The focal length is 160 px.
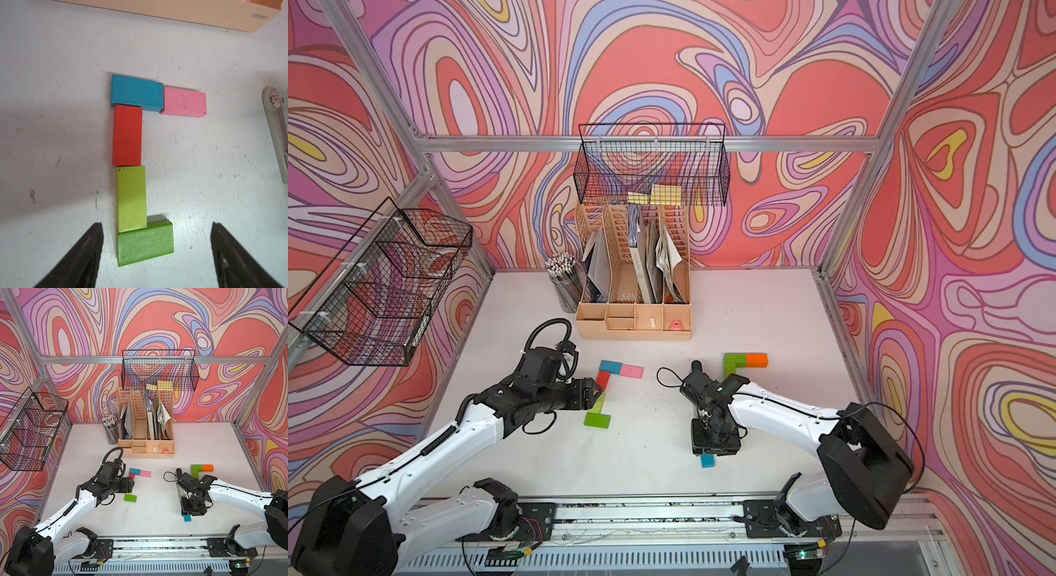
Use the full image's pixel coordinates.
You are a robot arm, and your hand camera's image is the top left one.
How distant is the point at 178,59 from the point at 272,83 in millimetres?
182

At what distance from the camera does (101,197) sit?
0.170 metres

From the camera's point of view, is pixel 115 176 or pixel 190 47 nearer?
pixel 115 176

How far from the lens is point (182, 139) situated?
201 mm

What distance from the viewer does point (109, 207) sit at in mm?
171

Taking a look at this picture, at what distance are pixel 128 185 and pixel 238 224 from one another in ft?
0.551

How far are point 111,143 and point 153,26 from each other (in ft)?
0.493

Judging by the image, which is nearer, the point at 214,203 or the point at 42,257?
the point at 42,257

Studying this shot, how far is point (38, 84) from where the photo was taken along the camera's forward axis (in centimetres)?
16.2

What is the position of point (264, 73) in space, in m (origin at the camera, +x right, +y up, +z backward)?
(0.204, 0.111, -0.256)

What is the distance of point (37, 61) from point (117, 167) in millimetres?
124

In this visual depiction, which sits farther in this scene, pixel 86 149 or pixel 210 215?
pixel 210 215

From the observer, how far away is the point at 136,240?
0.536 feet

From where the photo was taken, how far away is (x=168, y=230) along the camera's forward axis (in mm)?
172

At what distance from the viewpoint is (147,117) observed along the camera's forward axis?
0.627ft

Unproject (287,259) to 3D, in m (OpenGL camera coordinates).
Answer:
(0.223, -0.168, -0.235)

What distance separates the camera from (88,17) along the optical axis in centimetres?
18.1
